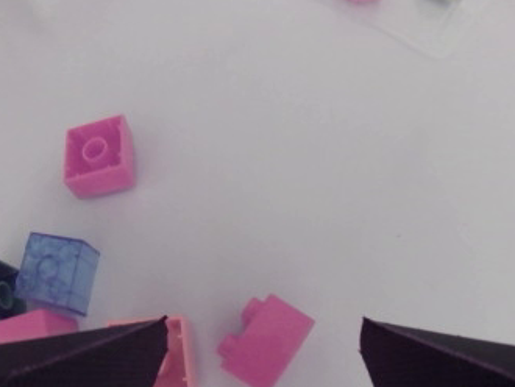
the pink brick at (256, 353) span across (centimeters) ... 1.9
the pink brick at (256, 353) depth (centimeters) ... 11.5
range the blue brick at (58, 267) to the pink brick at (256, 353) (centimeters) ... 9.2
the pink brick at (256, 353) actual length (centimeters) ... 3.0
